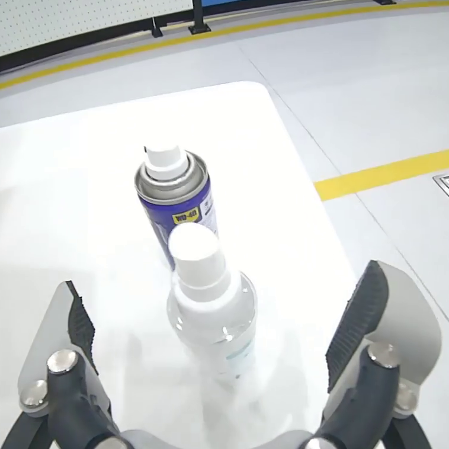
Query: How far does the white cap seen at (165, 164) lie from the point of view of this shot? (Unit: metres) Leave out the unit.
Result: 0.147
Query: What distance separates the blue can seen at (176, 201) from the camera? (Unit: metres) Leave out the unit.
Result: 0.160
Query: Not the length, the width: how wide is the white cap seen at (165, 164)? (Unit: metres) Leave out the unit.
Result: 0.022
